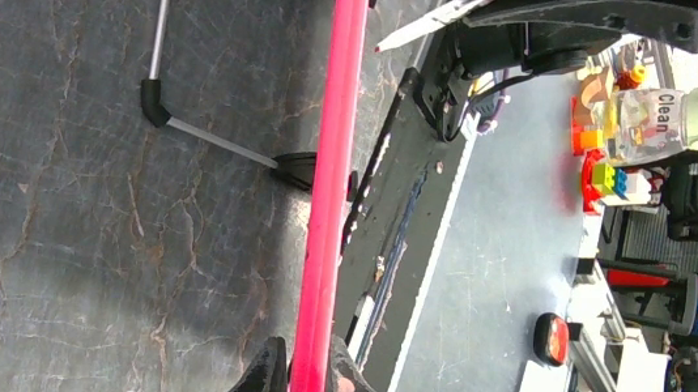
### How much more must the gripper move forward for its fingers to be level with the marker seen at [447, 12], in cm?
The marker seen at [447, 12]: 22.5cm.

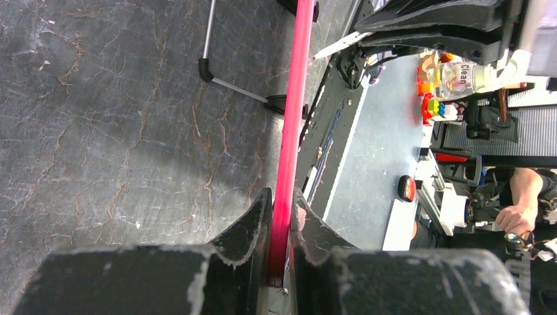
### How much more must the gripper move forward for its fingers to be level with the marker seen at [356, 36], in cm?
The marker seen at [356, 36]: 19.9cm.

